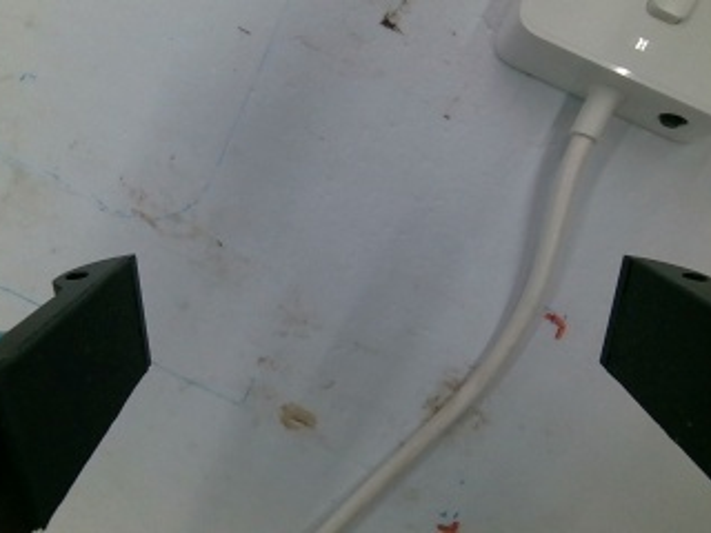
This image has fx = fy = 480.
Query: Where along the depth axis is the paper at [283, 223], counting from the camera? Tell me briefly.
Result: The paper at [283, 223] sits about 7.7 inches away.
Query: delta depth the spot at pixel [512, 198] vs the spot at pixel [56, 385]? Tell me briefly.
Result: Around 4.9 inches, I think.
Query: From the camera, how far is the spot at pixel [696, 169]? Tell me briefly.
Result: 7.5 inches or so.
